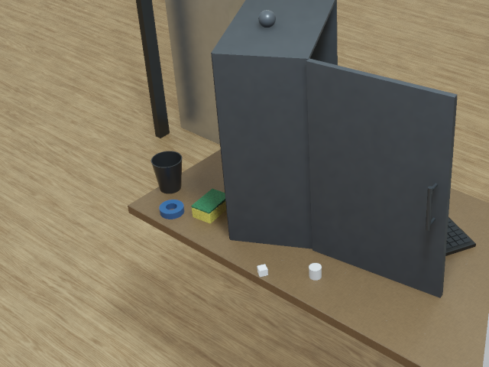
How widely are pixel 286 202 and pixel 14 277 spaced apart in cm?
157.1

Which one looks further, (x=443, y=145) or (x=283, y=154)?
(x=283, y=154)

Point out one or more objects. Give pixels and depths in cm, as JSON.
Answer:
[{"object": "ball", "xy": [267, 18], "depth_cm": 216.0}, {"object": "cylinder", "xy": [315, 271], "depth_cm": 221.9}]

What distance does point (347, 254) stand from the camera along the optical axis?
88.95 inches

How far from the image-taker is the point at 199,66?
13.108 feet

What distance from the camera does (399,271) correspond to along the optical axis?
218.0cm

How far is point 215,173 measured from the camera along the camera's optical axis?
267.7cm

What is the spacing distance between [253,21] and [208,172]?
60.4cm

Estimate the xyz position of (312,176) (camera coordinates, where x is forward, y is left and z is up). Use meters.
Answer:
(2.194, -0.169, 0.018)

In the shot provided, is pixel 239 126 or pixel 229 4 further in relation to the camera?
pixel 229 4

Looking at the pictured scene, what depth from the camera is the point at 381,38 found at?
16.399 ft

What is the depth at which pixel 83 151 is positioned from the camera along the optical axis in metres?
4.202

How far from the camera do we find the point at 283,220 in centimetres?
231.2

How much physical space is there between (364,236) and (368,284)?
121 mm

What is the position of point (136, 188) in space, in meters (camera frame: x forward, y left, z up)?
(3.905, 0.476, -0.022)

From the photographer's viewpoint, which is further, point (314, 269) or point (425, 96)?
point (314, 269)

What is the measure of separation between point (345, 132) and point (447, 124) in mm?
265

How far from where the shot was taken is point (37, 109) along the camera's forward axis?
457.7 cm
